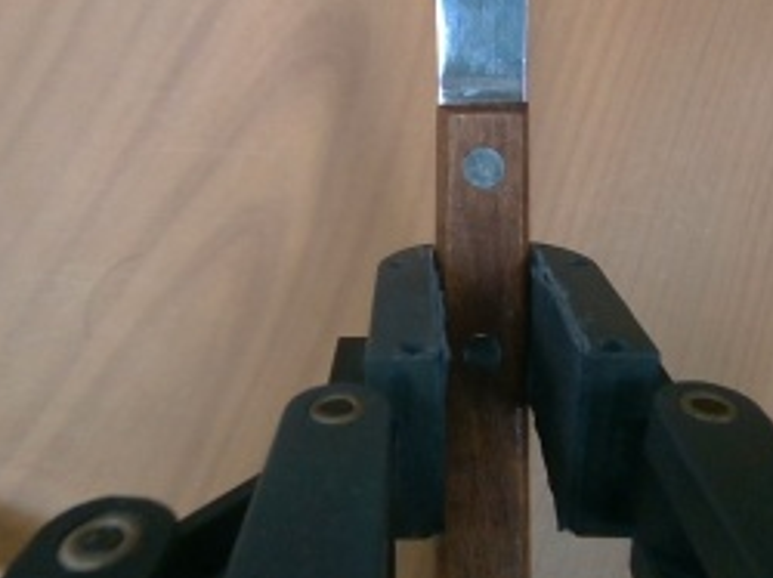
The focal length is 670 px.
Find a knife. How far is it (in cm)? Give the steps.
Location: (496, 221)
Endpoints: (437, 253), (527, 253)
Size in pixels = 527 − 437 = 90 px
Actual size ≈ 1.2 cm
Distance = focal length × actual size ÷ size in pixels = 670 × 1.2 ÷ 90 = 8.9 cm
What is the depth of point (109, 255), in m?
0.125
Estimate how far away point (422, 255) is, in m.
0.097
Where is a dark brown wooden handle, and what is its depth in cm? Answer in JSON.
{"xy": [483, 554], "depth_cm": 8.8}
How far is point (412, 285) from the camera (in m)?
0.088
